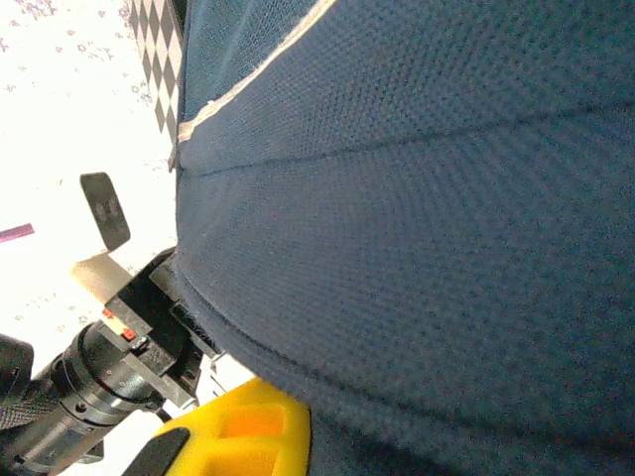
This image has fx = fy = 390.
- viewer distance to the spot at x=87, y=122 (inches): 23.0
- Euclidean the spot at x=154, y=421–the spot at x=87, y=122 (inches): 19.8
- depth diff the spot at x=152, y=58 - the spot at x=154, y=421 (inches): -5.6
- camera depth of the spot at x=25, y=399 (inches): 8.3
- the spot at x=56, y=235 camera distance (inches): 7.7
